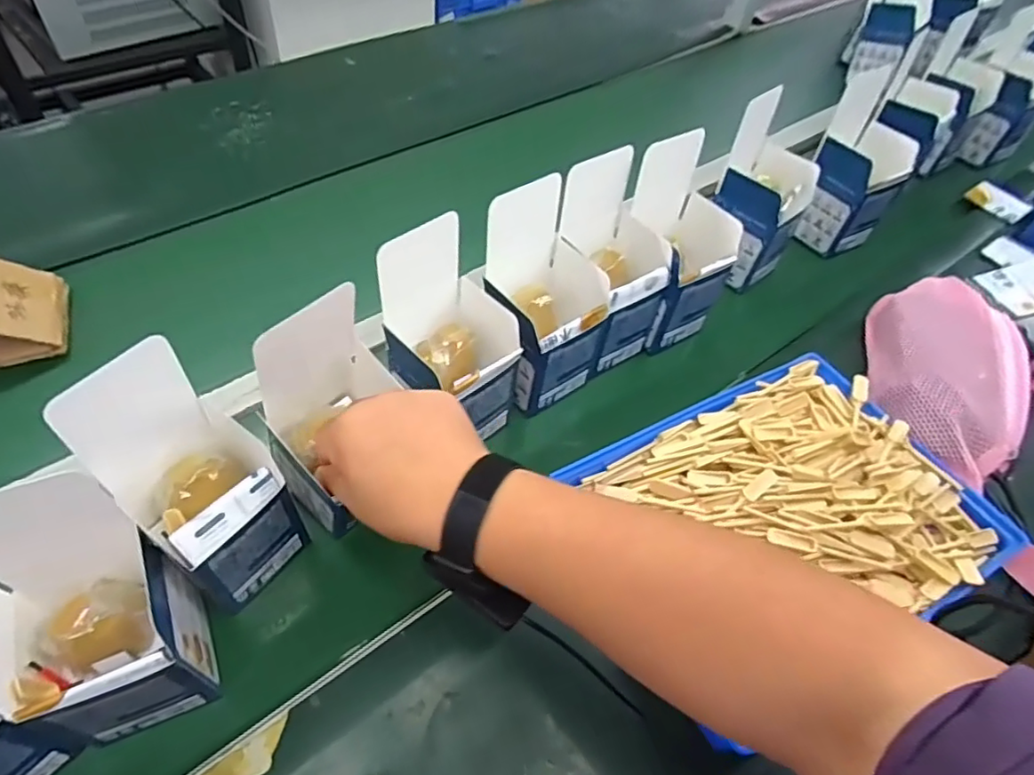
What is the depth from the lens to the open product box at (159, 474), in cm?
39.5
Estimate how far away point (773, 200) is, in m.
0.609
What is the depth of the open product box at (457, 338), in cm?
48.0
